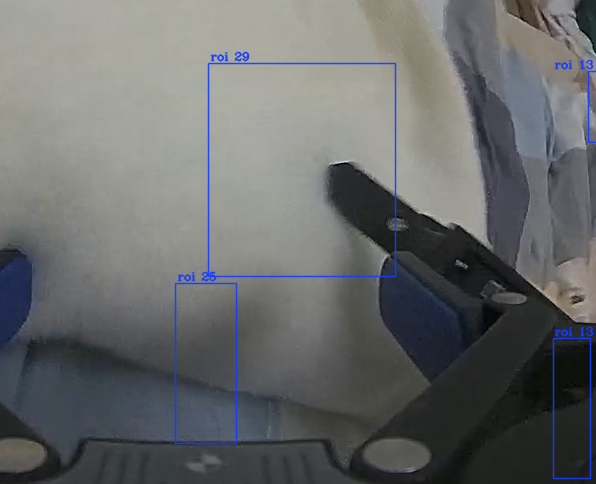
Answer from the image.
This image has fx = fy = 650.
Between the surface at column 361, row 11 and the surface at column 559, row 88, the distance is 27in.
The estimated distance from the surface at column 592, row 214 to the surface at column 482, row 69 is 12in.
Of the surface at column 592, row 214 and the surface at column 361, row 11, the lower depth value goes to the surface at column 361, row 11.
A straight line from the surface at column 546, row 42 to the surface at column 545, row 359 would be 43in long.
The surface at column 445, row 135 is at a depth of 16in.
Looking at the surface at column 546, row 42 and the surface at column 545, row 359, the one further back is the surface at column 546, row 42.
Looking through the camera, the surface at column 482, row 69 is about 27in away.
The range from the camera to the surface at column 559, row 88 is 39in.
